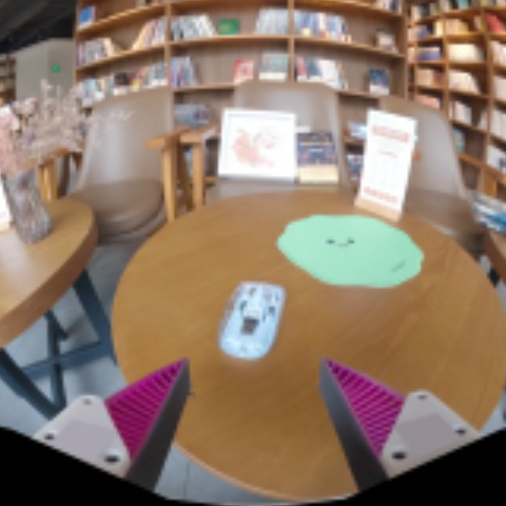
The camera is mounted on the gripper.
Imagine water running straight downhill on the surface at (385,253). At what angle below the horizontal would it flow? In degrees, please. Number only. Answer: 1
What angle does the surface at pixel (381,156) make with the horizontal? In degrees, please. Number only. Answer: 90
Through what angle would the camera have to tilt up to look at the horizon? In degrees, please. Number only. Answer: 33
